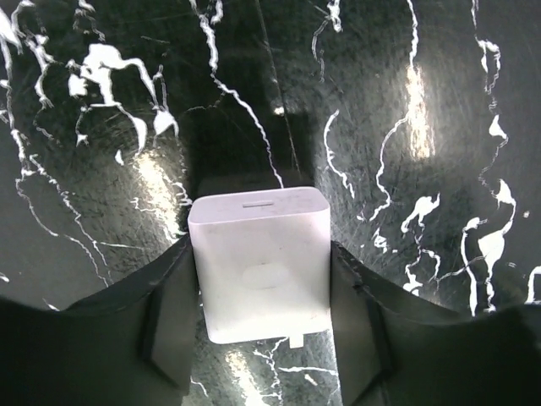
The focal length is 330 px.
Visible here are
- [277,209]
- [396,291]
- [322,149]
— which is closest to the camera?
[396,291]

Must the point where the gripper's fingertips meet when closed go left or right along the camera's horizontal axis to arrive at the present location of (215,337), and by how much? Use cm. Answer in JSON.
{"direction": "left", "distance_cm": 2.1}

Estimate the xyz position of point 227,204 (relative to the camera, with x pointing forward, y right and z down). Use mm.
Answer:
(130, -17, -1)

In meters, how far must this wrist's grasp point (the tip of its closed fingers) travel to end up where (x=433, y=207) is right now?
0.083

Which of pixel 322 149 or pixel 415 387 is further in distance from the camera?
pixel 322 149

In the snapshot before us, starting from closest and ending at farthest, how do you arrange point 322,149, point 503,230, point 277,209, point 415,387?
point 415,387 → point 277,209 → point 322,149 → point 503,230

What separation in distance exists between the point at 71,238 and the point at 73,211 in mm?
13

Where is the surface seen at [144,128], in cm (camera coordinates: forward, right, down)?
(13.4, -5.2, -3.2)

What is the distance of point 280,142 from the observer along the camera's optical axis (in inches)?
5.57

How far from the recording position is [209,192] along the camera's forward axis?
14.6cm

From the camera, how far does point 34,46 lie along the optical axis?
4.74 inches

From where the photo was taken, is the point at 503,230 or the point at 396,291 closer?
the point at 396,291

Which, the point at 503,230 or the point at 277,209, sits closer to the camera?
the point at 277,209

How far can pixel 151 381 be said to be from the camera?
7.4cm

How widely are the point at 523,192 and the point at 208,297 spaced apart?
15.9 cm

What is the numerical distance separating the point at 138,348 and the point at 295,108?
0.348 feet

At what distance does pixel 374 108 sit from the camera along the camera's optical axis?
14.0cm

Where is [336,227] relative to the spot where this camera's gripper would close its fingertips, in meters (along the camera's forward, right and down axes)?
(0.009, 0.033, -0.009)

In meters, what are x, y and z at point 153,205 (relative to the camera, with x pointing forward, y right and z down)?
(0.146, -0.052, 0.000)

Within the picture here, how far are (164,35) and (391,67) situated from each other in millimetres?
91

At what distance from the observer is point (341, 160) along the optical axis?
0.147 meters

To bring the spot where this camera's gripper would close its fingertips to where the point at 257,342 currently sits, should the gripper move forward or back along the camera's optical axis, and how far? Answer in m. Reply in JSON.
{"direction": "forward", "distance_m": 0.029}

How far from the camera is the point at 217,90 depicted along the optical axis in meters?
0.132

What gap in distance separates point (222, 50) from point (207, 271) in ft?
0.278

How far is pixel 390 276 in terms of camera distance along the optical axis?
0.171 meters

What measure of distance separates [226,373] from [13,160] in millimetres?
147

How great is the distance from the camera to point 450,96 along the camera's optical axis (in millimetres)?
141
